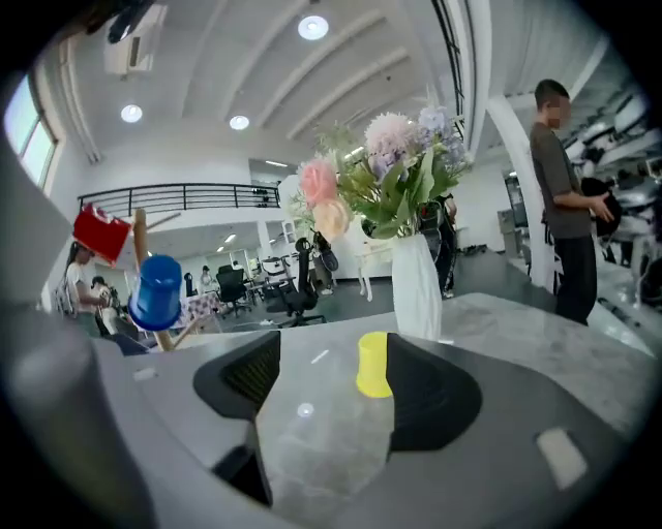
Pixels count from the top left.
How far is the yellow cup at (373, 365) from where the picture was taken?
Its depth is about 18.4 cm.

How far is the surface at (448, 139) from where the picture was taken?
Its depth is about 12.3 cm.

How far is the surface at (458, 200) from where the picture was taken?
Its depth is about 365.9 cm.

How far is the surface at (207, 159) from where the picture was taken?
Its depth is about 357.9 cm.

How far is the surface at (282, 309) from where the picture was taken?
Its depth is about 169.0 cm.

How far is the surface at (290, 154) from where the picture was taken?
Its depth is about 596.8 cm.

